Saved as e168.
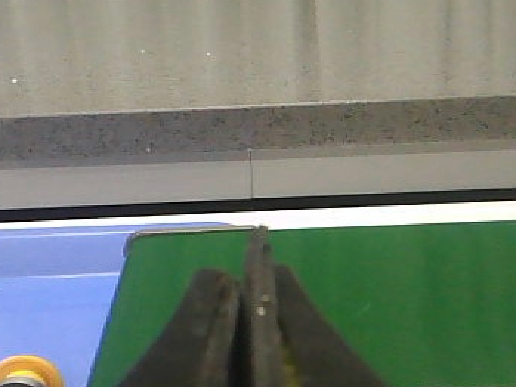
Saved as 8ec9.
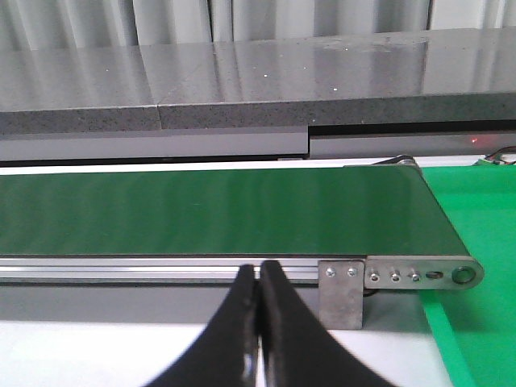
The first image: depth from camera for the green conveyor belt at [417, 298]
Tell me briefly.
Estimated at 372 millimetres.
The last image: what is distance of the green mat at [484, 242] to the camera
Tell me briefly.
About 404 millimetres.
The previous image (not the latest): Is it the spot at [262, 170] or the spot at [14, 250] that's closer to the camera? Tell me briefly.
The spot at [14, 250] is nearer the lens.
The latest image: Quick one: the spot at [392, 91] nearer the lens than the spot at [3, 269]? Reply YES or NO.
NO
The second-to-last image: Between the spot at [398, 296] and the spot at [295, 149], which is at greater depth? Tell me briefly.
The spot at [295, 149] is farther.
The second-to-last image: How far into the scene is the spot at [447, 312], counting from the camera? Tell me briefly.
Maybe 361 millimetres.
